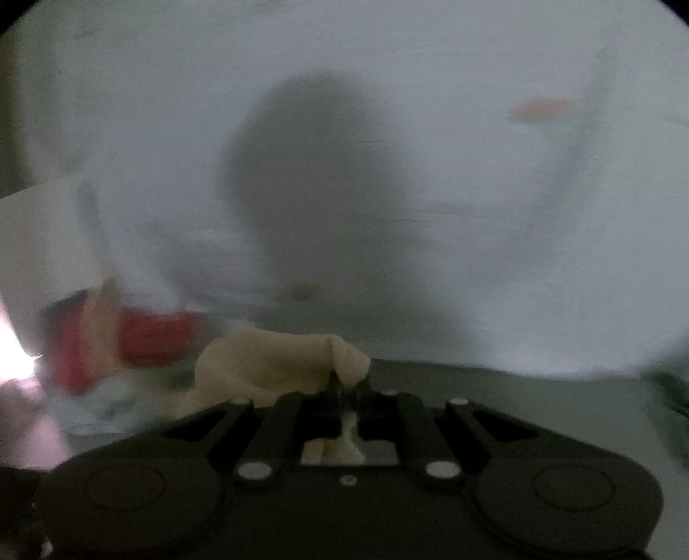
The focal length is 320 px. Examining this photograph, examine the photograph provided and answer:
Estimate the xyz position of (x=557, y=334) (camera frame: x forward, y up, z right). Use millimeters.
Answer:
(452, -63, 345)

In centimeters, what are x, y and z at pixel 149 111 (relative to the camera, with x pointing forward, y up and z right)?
(52.1, 41.8, -45.8)

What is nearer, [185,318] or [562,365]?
[562,365]

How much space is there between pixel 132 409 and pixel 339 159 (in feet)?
1.96

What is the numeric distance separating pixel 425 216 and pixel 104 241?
0.93 metres

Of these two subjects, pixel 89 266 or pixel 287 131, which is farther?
pixel 89 266

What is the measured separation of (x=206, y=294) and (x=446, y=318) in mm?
528

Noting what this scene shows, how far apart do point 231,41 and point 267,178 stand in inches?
11.49

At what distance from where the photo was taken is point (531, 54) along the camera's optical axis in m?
0.29

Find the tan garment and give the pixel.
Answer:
[267,362]

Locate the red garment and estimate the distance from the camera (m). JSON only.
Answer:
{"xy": [151, 340], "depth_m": 0.588}

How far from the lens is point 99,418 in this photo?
467 millimetres

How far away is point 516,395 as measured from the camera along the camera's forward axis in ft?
1.53

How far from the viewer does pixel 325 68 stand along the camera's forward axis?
1.289ft

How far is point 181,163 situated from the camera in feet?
1.79

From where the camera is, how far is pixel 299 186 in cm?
48.6

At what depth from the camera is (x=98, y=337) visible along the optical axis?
554 mm

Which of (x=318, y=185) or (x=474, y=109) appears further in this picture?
(x=318, y=185)

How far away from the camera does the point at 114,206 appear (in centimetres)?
68.5
